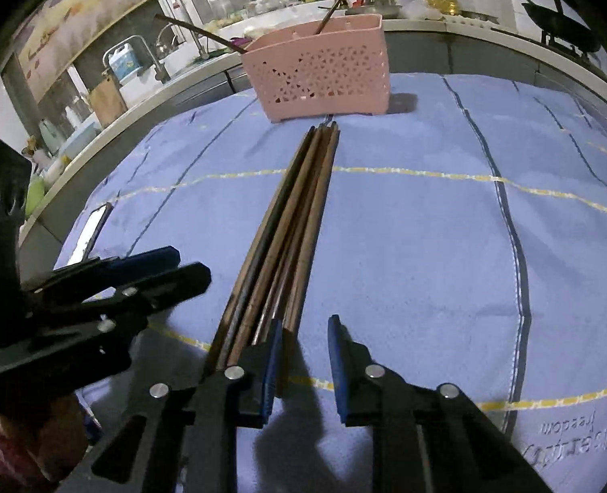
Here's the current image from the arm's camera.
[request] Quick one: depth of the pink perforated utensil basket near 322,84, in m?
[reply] Around 0.230 m
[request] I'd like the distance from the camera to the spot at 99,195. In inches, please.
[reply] Around 14.7 in
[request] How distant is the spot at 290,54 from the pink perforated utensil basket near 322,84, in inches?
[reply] Around 2.0 in
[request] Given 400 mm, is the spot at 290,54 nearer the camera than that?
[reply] Yes
